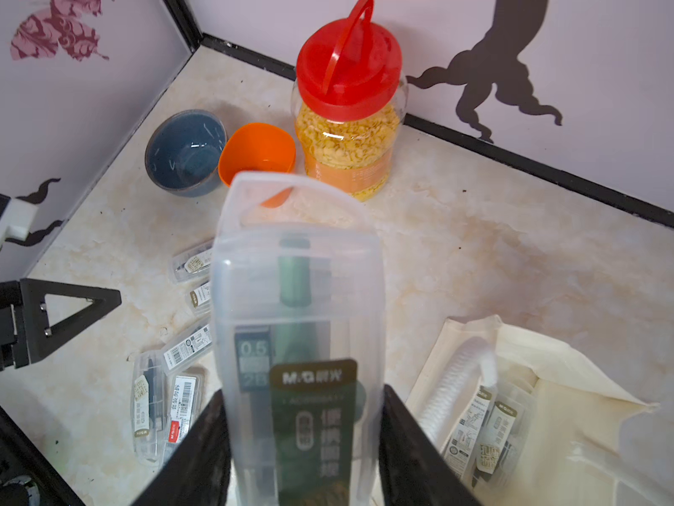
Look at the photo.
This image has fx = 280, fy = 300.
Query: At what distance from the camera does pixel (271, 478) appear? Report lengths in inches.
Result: 3.1 inches
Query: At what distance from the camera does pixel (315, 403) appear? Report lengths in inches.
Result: 2.9 inches
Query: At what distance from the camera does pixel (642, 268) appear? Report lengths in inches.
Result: 16.9 inches
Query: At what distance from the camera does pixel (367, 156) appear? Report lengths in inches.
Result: 13.6 inches
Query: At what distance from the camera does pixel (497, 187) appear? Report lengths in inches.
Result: 18.3 inches
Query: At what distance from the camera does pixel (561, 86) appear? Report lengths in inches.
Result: 15.5 inches
